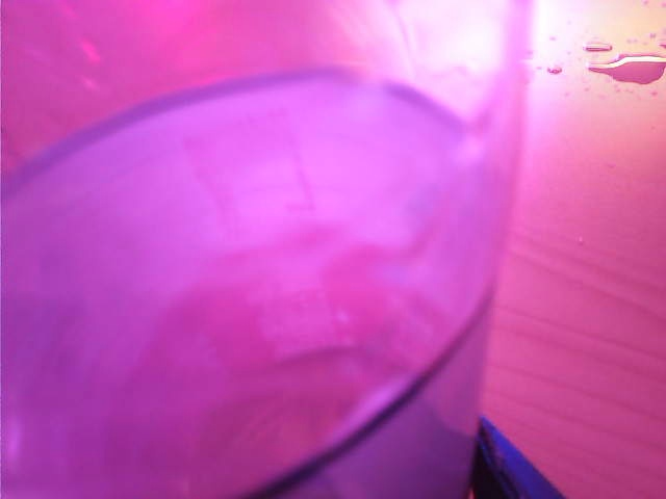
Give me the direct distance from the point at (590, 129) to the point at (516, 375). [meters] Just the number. 0.157
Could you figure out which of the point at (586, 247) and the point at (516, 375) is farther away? point at (586, 247)
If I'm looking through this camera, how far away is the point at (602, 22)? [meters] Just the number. 0.335
